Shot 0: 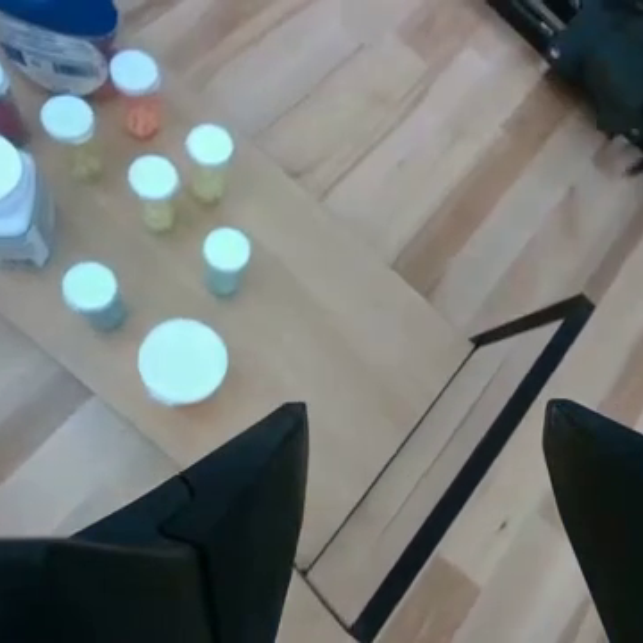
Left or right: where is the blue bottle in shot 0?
left

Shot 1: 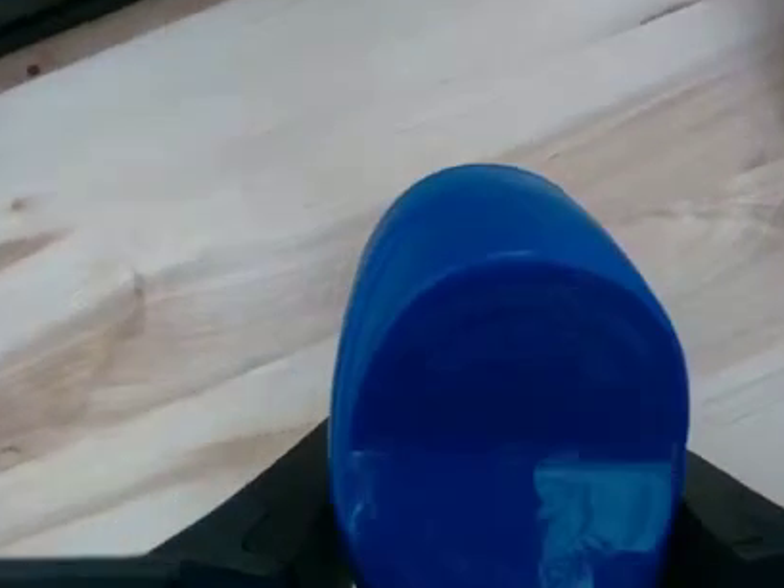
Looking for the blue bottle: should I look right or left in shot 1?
right

